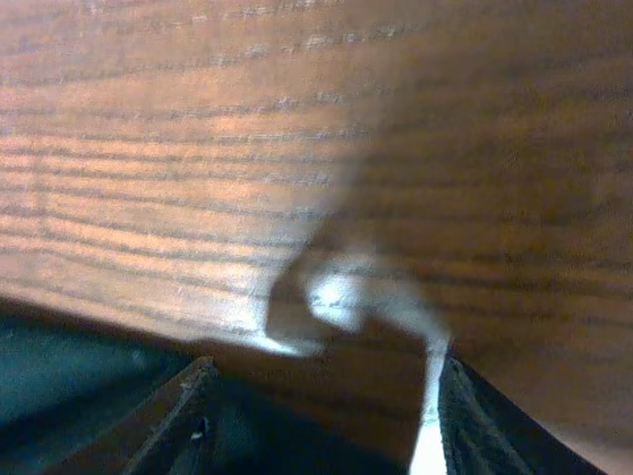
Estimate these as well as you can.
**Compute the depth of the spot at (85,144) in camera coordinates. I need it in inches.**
about 4.7 inches

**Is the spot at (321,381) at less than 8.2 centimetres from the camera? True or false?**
false

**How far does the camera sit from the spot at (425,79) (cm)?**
about 8.6 centimetres

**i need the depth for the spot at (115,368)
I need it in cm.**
about 13.0 centimetres

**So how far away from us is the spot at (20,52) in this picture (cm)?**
about 12.2 centimetres

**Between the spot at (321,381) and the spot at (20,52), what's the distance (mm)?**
about 124 millimetres

